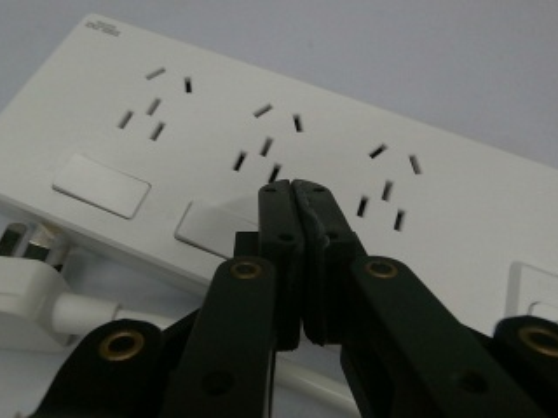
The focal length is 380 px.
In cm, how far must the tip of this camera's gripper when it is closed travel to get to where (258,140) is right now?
3.7

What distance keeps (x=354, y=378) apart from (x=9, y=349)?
114mm

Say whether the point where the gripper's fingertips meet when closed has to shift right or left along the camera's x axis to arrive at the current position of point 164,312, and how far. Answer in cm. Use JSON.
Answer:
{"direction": "left", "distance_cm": 4.5}

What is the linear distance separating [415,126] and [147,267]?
108 mm

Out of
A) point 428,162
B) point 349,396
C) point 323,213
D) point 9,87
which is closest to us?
point 323,213

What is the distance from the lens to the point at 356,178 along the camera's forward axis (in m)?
0.131

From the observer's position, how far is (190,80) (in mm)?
143

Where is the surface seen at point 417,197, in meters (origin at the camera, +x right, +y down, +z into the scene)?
(0.047, -0.004, 0.130)

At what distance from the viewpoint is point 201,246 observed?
0.116 meters

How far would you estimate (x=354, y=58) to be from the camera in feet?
0.616

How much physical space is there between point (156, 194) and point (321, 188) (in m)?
0.056

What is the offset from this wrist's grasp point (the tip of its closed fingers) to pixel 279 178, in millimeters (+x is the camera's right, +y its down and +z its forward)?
(-6, -12, 17)

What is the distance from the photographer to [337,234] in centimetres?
8.1

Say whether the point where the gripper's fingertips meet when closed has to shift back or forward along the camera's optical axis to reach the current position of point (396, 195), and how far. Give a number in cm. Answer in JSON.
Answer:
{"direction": "forward", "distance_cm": 1.8}

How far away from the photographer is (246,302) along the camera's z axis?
0.213 feet

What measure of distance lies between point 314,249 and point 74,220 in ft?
0.262

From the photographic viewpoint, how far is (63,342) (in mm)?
114

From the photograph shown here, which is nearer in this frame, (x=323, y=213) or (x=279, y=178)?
(x=323, y=213)

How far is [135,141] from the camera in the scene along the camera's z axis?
0.129m

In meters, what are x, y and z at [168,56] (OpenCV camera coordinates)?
(-0.043, -0.060, 0.146)

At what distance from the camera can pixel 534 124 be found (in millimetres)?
179

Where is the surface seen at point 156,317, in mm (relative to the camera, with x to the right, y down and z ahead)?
(-34, 30, 102)

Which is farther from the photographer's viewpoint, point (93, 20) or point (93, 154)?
point (93, 20)

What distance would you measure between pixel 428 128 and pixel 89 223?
0.122 metres

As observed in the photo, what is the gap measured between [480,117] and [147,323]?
17.5 cm

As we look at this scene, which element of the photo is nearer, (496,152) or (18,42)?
(496,152)

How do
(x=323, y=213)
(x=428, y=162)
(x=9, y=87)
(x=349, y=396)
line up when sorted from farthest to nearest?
(x=9, y=87)
(x=428, y=162)
(x=349, y=396)
(x=323, y=213)
